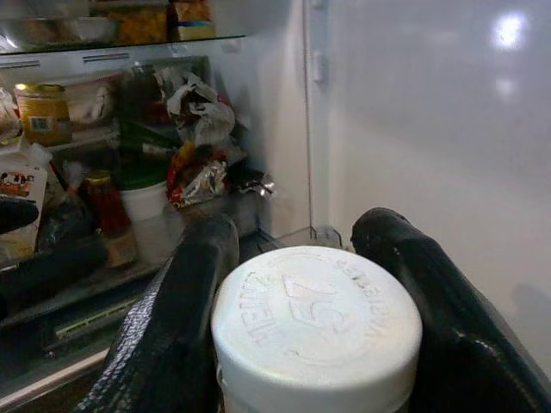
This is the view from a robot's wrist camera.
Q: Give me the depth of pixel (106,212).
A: Approx. 55.4 cm
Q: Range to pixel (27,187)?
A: Approx. 47.4 cm
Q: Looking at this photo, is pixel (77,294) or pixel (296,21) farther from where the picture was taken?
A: Pixel (77,294)
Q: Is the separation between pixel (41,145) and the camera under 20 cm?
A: No
